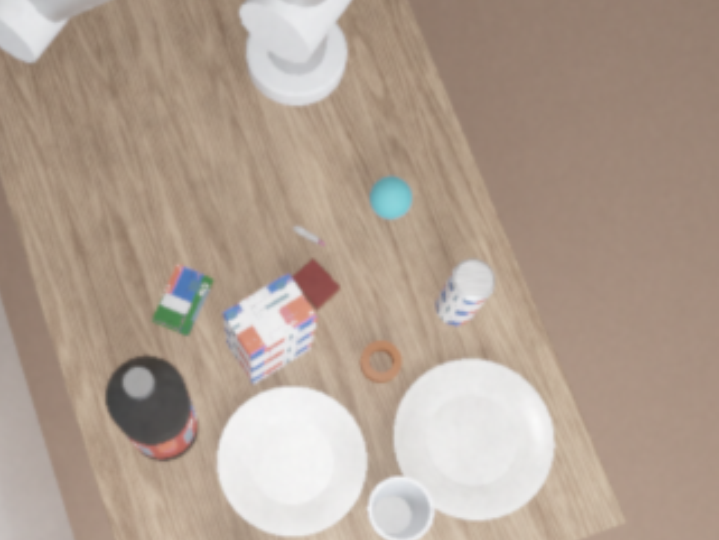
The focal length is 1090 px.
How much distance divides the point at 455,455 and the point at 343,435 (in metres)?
0.146

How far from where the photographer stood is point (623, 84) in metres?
2.301

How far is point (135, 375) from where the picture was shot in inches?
42.27

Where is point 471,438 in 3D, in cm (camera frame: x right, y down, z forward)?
(14.3, 21.6, 139.7)

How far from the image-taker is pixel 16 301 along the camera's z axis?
2057 mm

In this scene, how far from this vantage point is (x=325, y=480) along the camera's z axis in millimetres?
1364

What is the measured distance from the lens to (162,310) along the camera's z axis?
1411 millimetres

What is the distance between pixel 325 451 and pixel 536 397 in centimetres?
27.9

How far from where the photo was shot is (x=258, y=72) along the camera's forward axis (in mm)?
1482

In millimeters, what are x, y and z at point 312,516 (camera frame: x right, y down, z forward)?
(-58, 308, 1341)

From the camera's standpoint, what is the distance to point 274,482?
1358 mm

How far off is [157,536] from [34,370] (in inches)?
31.31

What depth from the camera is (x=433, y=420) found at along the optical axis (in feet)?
4.590

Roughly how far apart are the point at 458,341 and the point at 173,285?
38.2 cm

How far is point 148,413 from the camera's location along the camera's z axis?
1108 millimetres

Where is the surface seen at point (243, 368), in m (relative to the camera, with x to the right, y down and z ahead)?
(-0.150, 0.128, 1.390)
